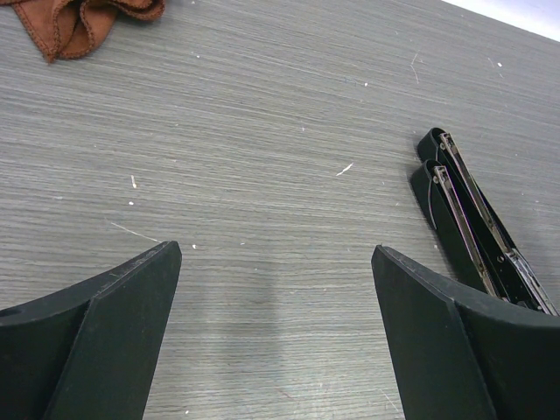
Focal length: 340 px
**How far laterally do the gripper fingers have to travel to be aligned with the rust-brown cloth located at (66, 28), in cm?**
16.8 centimeters left

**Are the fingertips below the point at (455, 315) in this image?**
no

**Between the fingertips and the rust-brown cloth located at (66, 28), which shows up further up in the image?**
the rust-brown cloth located at (66, 28)

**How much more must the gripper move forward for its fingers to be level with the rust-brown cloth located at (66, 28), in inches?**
7.9 inches

